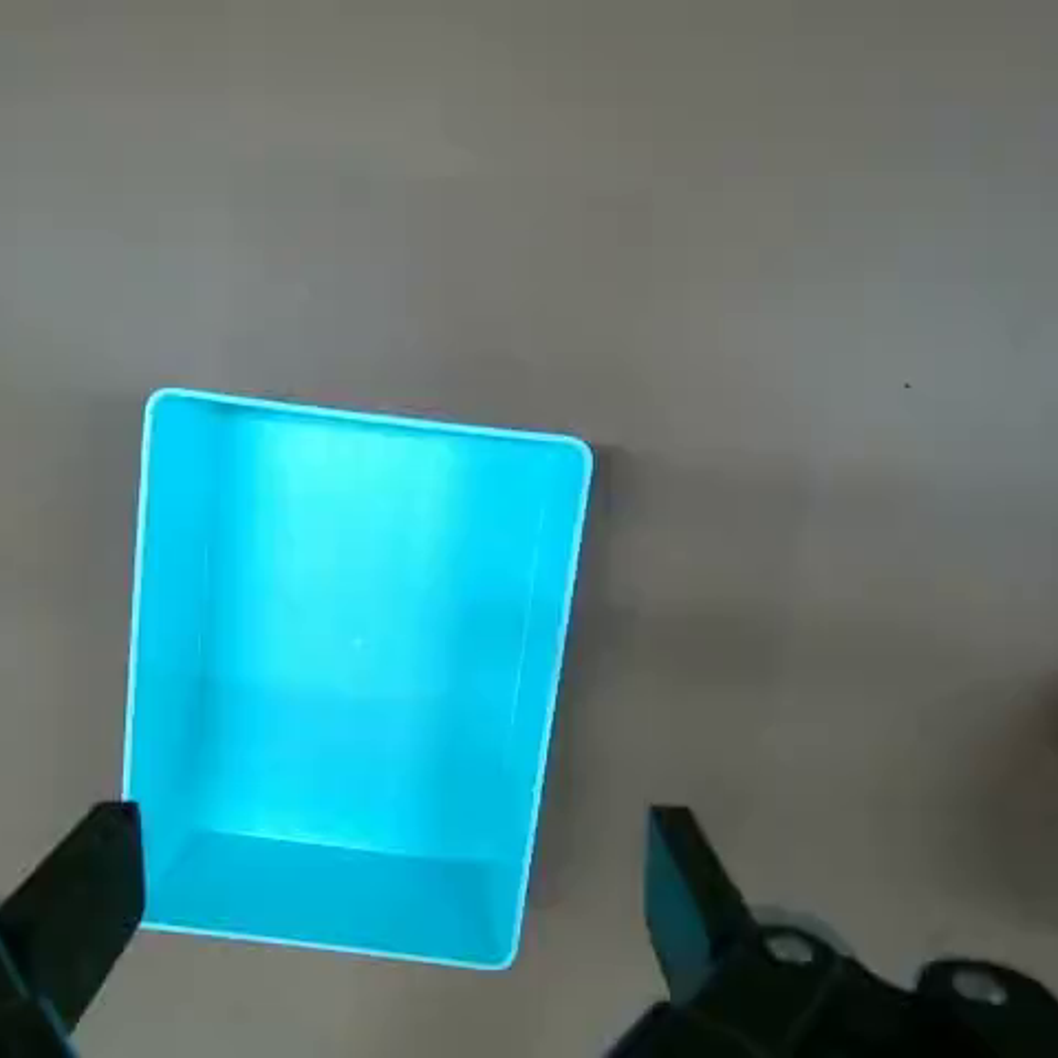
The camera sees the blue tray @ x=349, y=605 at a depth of 0.573 m.
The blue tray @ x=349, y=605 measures 0.242 m across.
